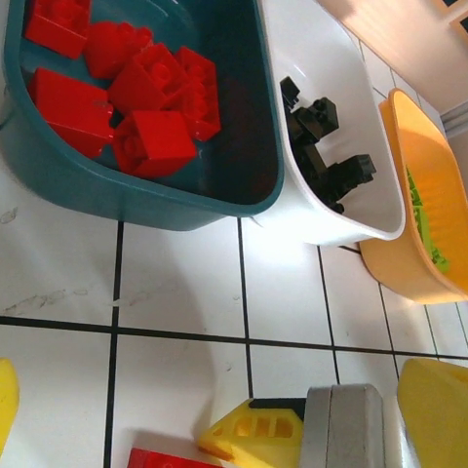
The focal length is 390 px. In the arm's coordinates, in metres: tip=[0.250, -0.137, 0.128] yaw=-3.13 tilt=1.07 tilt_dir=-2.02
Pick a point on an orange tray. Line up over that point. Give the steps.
Orange tray: pixel (401, 263)
Where the gripper would land: (43, 396)
Error right in the picture ≈ 0.297 m
Error up in the picture ≈ 0.124 m
Picture right, in the arm's axes = (cos(yaw), sin(yaw)) = (cos(-3.13), sin(-3.13)) = (-1.000, -0.012)
Picture up, in the arm's axes = (-sin(yaw), cos(yaw)) = (0.012, -1.000)
Move = error right × picture right + error up × picture up = 0.297 × (-1.000, -0.012) + 0.124 × (0.012, -1.000) = (-0.296, -0.128) m
New position = tip + move = (0.250, -0.137) + (-0.296, -0.128) = (-0.046, -0.265) m
Distance to move = √((-0.296)² + (-0.128)²) = 0.322 m
Lined up before the move (within 0.02 m)? 0.322 ≥ 0.02, so no
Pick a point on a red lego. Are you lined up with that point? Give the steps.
Red lego: pixel (73, 106)
Where the gripper would land: (43, 396)
Error right in the picture ≈ -0.020 m, ignoring height (the point only appears right of the landing spot because of the viewpoint)
Error up in the picture ≈ 0.136 m
Picture right, in the arm's axes = (cos(yaw), sin(yaw)) = (cos(-3.13), sin(-3.13)) = (-1.000, -0.012)
Picture up, in the arm's axes = (-sin(yaw), cos(yaw)) = (0.012, -1.000)
Move = error right × picture right + error up × picture up = -0.020 × (-1.000, -0.012) + 0.136 × (0.012, -1.000) = (0.022, -0.136) m
New position = tip + move = (0.250, -0.137) + (0.022, -0.136) = (0.272, -0.273) m
Distance to move = √(0.022² + (-0.136)²) = 0.138 m
Lined up (within 0.02 m)? 0.138 ≥ 0.02, so no
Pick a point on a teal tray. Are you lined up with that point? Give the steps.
Teal tray: pixel (234, 177)
Where the gripper would land: (43, 396)
Error right in the picture ≈ 0.096 m
Error up in the picture ≈ 0.142 m
Picture right, in the arm's axes = (cos(yaw), sin(yaw)) = (cos(-3.13), sin(-3.13)) = (-1.000, -0.012)
Picture up, in the arm's axes = (-sin(yaw), cos(yaw)) = (0.012, -1.000)
Move = error right × picture right + error up × picture up = 0.096 × (-1.000, -0.012) + 0.142 × (0.012, -1.000) = (-0.094, -0.143) m
New position = tip + move = (0.250, -0.137) + (-0.094, -0.143) = (0.156, -0.280) m
Distance to move = √((-0.094)² + (-0.143)²) = 0.171 m
Lined up (within 0.02 m)? 0.171 ≥ 0.02, so no
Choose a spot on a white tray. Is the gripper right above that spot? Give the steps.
White tray: pixel (314, 51)
Where the gripper would land: (43, 396)
Error right in the picture ≈ 0.210 m
Error up in the picture ≈ 0.346 m
Picture right, in the arm's axes = (cos(yaw), sin(yaw)) = (cos(-3.13), sin(-3.13)) = (-1.000, -0.012)
Picture up, in the arm's axes = (-sin(yaw), cos(yaw)) = (0.012, -1.000)
Move = error right × picture right + error up × picture up = 0.210 × (-1.000, -0.012) + 0.346 × (0.012, -1.000) = (-0.206, -0.349) m
New position = tip + move = (0.250, -0.137) + (-0.206, -0.349) = (0.044, -0.486) m
Distance to move = √((-0.206)² + (-0.349)²) = 0.405 m
Lined up (within 0.02 m)? 0.405 ≥ 0.02, so no
